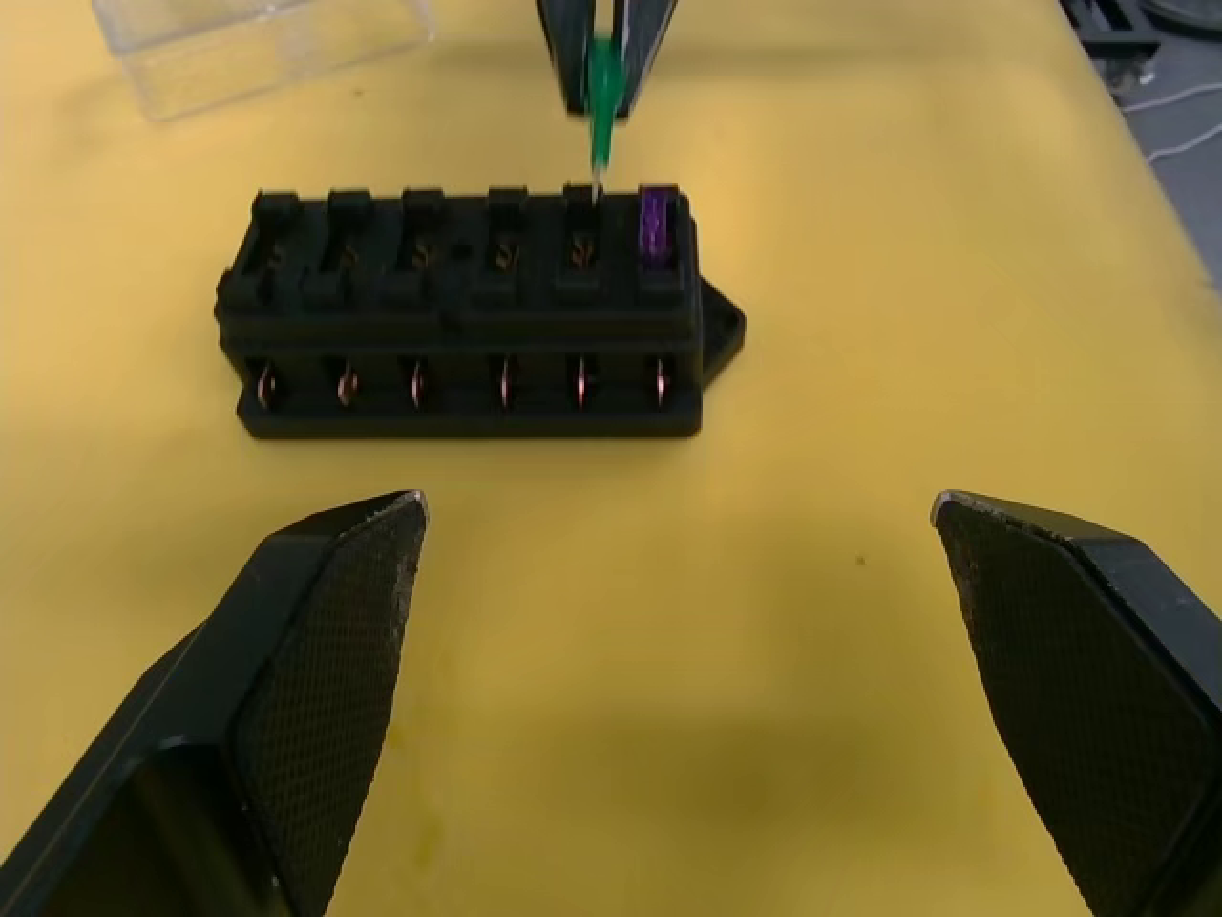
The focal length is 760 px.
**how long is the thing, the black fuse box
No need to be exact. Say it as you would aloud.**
Ten centimetres.

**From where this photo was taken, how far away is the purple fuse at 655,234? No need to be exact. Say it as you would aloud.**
Fourteen centimetres.

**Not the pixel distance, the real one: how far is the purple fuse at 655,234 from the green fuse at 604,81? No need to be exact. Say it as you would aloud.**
Three centimetres.

